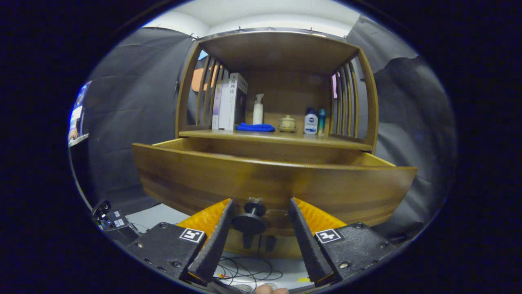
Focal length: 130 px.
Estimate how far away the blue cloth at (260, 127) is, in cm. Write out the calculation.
Physical size ≈ 14.2 cm
Edge pixels: (237, 126), (275, 128)
Size in the image = sqrt((275 - 237)^2 + (128 - 126)^2) = 38 px
Depth = focal length * physical size / size in the image = 130 * 14.2 / 38 = 48.6 cm
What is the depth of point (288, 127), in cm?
53.9
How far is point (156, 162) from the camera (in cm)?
16.2
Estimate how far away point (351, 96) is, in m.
0.364
